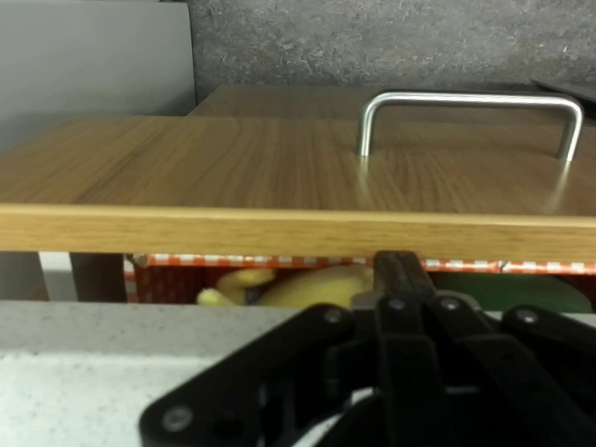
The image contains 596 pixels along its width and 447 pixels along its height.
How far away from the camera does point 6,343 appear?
0.15 metres

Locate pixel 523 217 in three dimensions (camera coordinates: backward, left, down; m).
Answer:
(-0.163, -0.080, -0.002)

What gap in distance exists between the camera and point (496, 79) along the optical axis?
90.3cm

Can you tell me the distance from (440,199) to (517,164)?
0.221 ft

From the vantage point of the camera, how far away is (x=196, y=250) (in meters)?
0.17

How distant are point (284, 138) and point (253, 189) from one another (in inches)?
3.08

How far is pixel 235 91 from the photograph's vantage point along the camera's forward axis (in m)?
0.76

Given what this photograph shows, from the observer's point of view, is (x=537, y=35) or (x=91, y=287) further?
(x=537, y=35)

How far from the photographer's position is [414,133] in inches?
10.65

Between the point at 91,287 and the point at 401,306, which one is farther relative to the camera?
the point at 91,287

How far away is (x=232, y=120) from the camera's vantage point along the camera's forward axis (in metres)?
0.29

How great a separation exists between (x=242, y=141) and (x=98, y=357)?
0.14m

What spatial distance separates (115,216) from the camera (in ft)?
0.54

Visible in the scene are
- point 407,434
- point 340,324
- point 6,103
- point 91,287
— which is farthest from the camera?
point 6,103

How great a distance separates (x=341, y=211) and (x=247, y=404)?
87mm

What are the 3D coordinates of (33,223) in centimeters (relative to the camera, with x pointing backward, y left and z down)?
(-16.5, 9.2, 0.0)

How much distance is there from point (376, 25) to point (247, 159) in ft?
2.51

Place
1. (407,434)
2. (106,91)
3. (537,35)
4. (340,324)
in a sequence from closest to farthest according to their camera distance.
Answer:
(407,434)
(340,324)
(106,91)
(537,35)

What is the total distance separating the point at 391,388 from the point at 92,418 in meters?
0.11

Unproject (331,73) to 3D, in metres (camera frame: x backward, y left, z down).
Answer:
(-0.914, -0.065, -0.295)

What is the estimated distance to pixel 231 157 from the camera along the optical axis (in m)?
0.22

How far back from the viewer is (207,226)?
164mm

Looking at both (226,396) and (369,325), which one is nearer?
(226,396)
